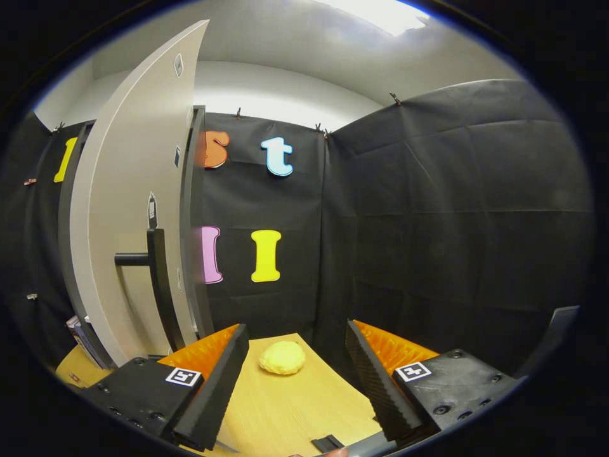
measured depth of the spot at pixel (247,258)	99.0 centimeters
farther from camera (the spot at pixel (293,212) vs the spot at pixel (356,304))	the spot at pixel (293,212)
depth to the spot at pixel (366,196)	88.9 centimeters
